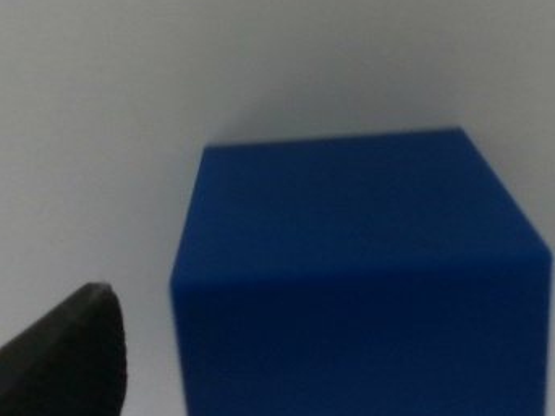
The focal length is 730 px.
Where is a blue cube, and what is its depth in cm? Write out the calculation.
Position in the image: (361, 272)
Edges: (172, 281), (549, 281)
Apparent size = 549 - 172 = 377 px
Real size ≈ 5.7 cm
Distance from the camera = focal length · real size / apparent size = 730 · 5.7 / 377 = 11.0 cm
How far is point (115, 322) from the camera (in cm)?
11.4
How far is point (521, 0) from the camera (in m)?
0.145
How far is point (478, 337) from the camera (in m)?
0.112
